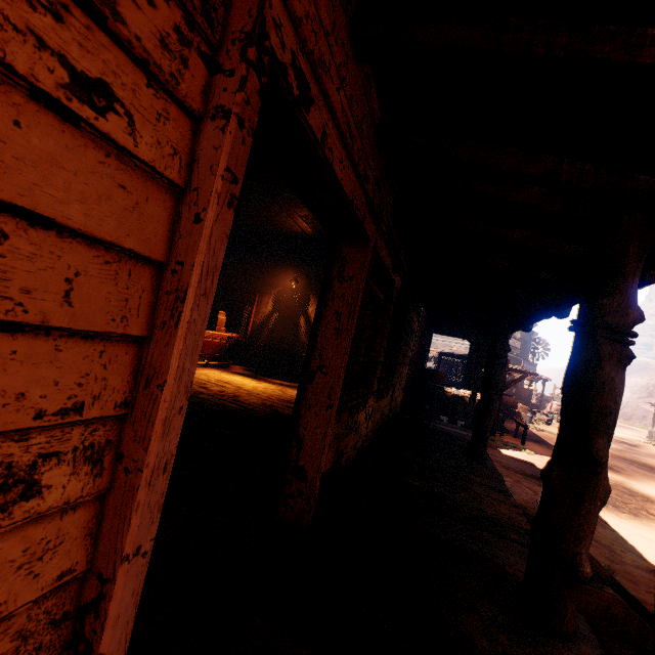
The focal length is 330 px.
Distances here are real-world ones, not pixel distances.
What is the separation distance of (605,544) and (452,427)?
10.8 ft

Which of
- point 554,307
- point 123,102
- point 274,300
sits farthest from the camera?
point 274,300

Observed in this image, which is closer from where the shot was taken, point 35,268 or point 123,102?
point 35,268

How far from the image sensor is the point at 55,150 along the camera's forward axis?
640 mm

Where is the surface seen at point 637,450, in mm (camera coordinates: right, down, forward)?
(19970, 7955, 21125)

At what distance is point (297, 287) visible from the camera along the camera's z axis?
10555mm

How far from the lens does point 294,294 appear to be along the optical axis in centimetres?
1052

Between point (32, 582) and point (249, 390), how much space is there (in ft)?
20.6

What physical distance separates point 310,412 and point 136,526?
1.64 metres

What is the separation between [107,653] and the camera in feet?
2.80

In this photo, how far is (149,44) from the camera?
759 mm

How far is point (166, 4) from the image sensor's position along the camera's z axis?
2.59ft

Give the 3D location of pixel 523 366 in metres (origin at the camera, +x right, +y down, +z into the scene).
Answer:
(16.72, 3.36, 27.94)

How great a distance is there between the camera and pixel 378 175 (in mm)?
2680

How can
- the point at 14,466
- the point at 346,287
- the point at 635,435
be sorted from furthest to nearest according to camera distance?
the point at 635,435
the point at 346,287
the point at 14,466

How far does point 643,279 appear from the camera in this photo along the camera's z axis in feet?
9.26

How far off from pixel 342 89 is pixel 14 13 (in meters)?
1.58

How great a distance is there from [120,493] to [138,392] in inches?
10.7

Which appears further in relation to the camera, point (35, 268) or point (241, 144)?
point (241, 144)

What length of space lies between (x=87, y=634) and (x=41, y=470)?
0.51 metres

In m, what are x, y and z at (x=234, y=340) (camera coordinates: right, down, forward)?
(-2.92, 0.40, 10.33)

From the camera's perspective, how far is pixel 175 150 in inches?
34.7
